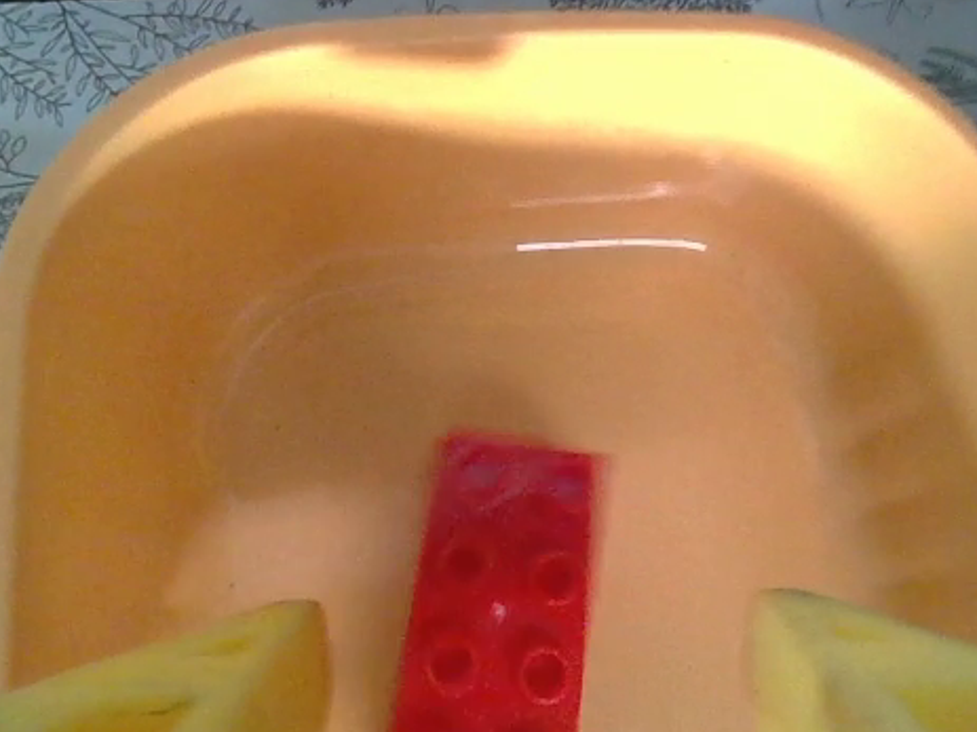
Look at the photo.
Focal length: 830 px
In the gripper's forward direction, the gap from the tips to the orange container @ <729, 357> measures 9.7 centimeters.
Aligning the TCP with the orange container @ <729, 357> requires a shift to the right.
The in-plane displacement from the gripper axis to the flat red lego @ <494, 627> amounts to 0.7 centimeters to the left and 4.1 centimeters down.
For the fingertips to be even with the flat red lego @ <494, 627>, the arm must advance 4.2 centimeters.
